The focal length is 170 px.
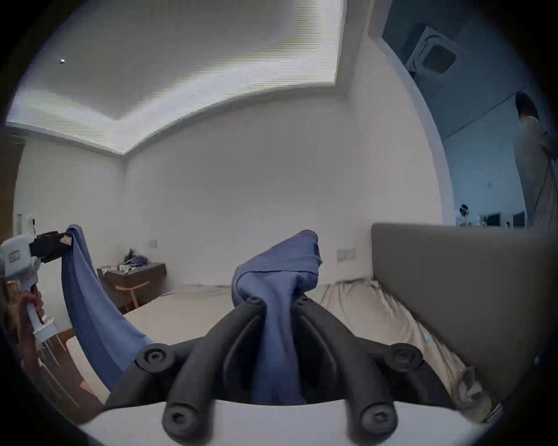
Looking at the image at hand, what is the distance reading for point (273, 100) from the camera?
143.6 centimetres

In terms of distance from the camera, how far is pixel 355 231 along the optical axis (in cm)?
137.0

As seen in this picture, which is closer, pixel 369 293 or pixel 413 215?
pixel 413 215

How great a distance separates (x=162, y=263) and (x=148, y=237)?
0.402m

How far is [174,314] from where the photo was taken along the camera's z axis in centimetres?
95.3

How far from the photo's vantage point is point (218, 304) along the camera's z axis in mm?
1165

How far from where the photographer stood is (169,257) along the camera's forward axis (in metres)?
1.669

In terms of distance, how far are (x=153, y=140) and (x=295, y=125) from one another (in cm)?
186.4

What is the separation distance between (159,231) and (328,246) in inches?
75.13

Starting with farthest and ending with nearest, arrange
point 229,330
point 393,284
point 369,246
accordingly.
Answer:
point 369,246 → point 393,284 → point 229,330

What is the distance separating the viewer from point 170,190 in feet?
5.407

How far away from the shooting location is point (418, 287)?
0.612 m

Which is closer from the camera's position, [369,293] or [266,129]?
[369,293]

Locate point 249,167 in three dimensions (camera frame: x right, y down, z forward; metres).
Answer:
(-0.282, -0.535, 1.502)

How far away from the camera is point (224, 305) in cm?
113.7

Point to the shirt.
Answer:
(280, 272)

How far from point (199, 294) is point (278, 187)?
1238 millimetres

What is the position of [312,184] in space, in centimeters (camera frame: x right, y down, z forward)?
(29.6, -34.6, 142.0)
